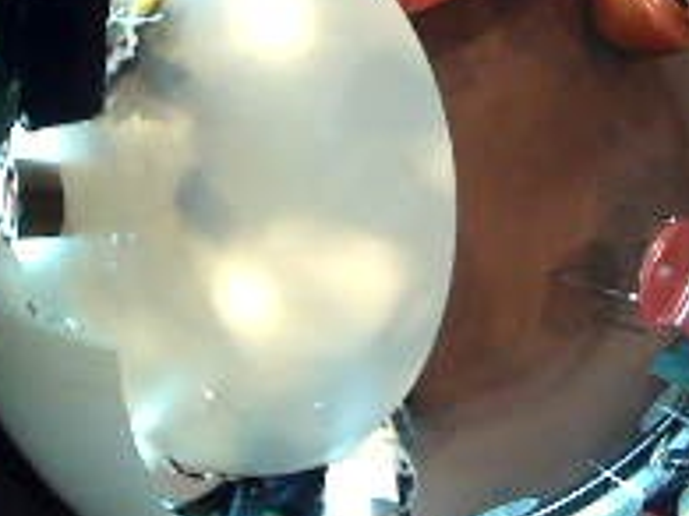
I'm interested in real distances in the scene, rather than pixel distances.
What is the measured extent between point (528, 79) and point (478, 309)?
103.1cm

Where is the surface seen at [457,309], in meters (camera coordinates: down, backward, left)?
(0.236, -1.087, -0.455)

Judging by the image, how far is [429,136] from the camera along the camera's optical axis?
0.713 ft

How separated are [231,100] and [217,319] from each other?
0.23 m

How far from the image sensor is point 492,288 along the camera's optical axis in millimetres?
1045

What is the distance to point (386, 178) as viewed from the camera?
0.762 ft

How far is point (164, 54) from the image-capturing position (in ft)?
0.73

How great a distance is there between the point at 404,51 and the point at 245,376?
15.43 inches

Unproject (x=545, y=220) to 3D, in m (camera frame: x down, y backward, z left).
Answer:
(-0.097, -0.937, -0.848)

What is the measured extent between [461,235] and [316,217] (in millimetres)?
889

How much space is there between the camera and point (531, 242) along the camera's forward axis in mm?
971

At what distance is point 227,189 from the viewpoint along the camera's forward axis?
0.831 feet

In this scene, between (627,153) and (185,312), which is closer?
(185,312)

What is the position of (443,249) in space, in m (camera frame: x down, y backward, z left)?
(-0.005, -0.245, -0.092)

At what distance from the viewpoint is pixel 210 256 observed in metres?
0.28

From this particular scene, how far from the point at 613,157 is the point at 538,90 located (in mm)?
544

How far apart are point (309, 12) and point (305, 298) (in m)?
0.29

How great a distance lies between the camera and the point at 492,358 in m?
1.14

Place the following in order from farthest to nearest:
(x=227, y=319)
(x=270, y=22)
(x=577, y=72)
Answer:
(x=577, y=72) → (x=227, y=319) → (x=270, y=22)

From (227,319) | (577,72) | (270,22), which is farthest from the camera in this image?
(577,72)

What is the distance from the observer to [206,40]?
8.43 inches

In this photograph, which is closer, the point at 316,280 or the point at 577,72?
the point at 316,280
